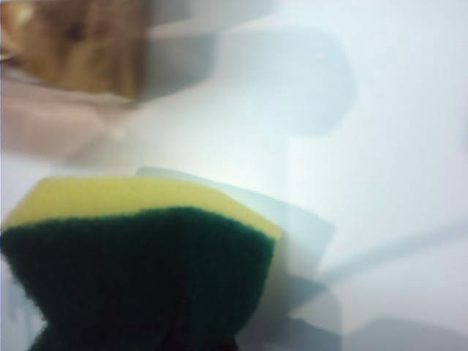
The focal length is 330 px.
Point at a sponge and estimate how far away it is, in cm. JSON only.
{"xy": [142, 263], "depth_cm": 8.2}
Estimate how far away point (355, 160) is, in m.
0.08
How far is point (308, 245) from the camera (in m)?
0.09
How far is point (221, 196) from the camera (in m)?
0.10
